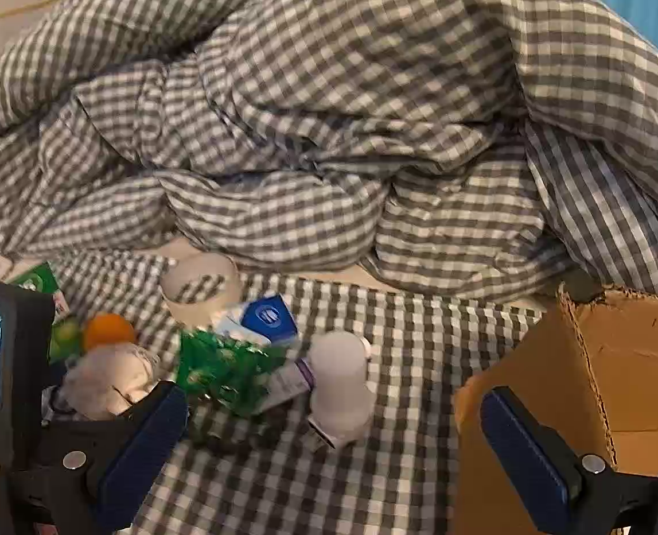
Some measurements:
**Question:** Which has more distance from the camera: pixel (42, 228) or pixel (427, 388)?
**Answer:** I'd go with pixel (42, 228).

**Question:** How far away does pixel (275, 311) sit from the point where this was shot?
**Answer:** Looks like 12.7 in.

**Question:** As seen in the photo, which lies farther from the camera: pixel (252, 517) or pixel (437, 317)?
**Answer:** Pixel (437, 317) lies farther out.

**Question:** Report the depth value at pixel (595, 138).
**Answer:** It's 8.1 in away.

**Question:** Does the gap between the lens and pixel (159, 263) exceed 9 in? Return a boolean.
**Answer:** true

**Question:** How much distance lies between pixel (595, 138) and pixel (42, 228), point to point?
**Answer:** 25.1 in or so.

